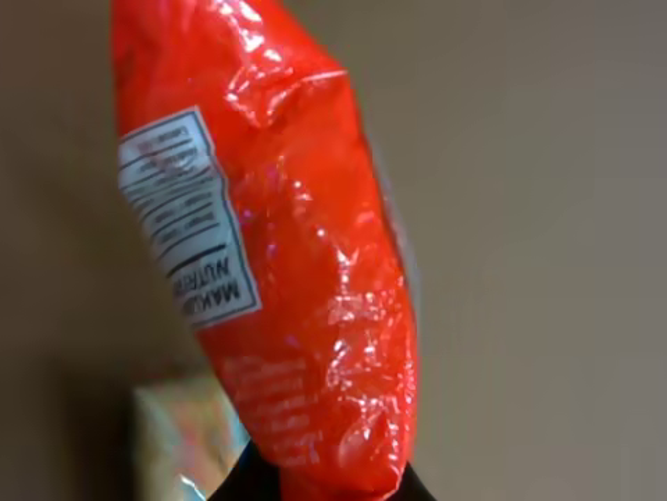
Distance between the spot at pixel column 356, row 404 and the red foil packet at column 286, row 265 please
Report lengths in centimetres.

Approx. 2.1cm

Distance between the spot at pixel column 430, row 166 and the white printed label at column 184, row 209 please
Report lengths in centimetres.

Approx. 31.9cm

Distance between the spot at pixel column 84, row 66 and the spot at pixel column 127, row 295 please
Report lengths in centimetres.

Approx. 13.1cm

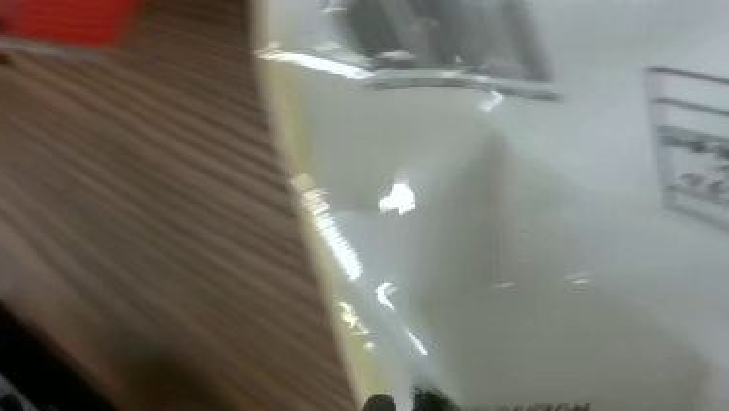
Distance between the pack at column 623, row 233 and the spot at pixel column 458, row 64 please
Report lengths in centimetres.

Approx. 3.9cm

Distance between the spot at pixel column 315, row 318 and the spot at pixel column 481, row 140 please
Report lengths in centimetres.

Approx. 8.9cm

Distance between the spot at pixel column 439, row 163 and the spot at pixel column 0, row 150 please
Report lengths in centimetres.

Approx. 24.9cm

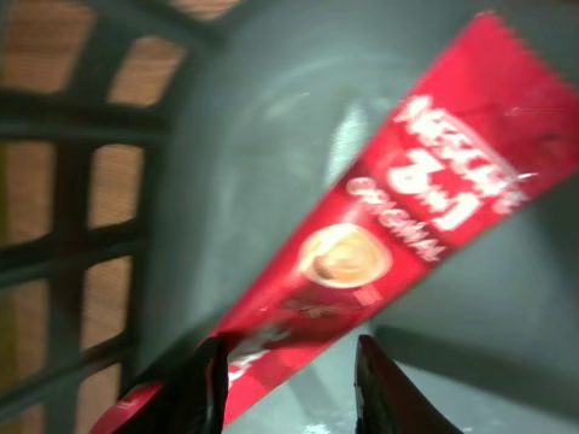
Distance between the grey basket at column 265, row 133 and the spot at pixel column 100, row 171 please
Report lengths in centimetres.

Approx. 4.7cm

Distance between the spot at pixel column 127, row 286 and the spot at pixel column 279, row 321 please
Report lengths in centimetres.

Approx. 5.1cm

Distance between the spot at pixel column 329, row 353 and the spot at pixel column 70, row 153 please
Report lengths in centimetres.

Approx. 9.2cm

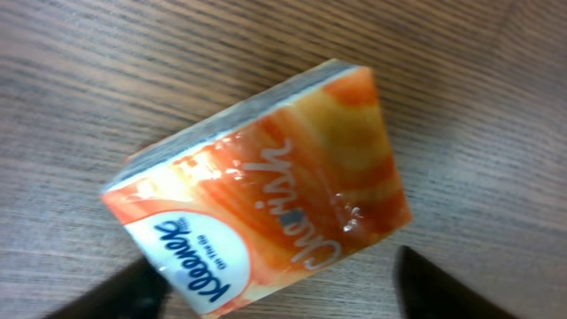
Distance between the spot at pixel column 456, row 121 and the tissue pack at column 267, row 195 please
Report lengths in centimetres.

Approx. 8.7cm

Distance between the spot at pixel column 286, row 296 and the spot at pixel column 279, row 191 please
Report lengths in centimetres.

Approx. 7.1cm

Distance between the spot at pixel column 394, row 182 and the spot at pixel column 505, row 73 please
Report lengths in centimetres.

Approx. 7.6cm

